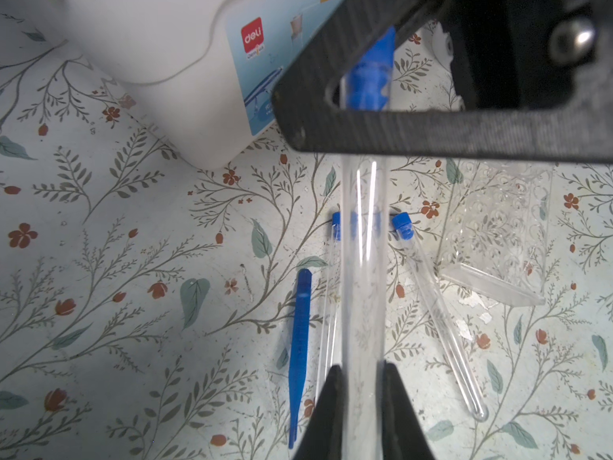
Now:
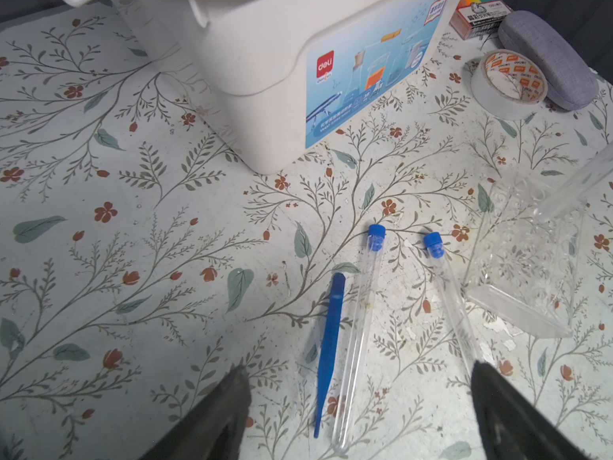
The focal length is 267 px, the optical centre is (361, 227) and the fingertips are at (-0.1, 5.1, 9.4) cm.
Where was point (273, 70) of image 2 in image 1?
[184, 49]
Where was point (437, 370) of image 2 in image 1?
[414, 354]
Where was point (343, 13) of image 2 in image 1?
out of view
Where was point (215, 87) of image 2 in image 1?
[113, 75]
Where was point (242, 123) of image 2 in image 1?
[163, 116]
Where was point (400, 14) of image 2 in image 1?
out of view
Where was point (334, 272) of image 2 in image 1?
[298, 269]
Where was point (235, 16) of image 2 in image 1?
out of view
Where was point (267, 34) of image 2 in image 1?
[158, 3]
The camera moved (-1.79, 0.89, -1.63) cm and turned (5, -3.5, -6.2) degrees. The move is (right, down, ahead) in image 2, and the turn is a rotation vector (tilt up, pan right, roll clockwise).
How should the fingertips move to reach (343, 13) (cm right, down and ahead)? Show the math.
Match in image 1: out of view, so can't triangulate
Estimated depth ≈ 16.3 cm
Right of the camera ≈ -1.1 cm
Down from the camera ≈ -12.2 cm
Offset = (right, down, depth) − fingertips = (-1.1, -12.2, 16.3) − (-0.1, 5.1, 9.4) = (-1.0, -17.3, 6.9) cm
Is that point where the fingertips would close? no
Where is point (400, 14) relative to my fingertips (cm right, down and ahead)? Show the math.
Match in image 1: out of view, so can't triangulate
Estimated depth ≈ 21.2 cm
Right of the camera ≈ 3.1 cm
Down from the camera ≈ -15.8 cm
Offset = (right, down, depth) − fingertips = (3.1, -15.8, 21.2) − (-0.1, 5.1, 9.4) = (3.2, -20.9, 11.8) cm
Is that point where the fingertips would close? no
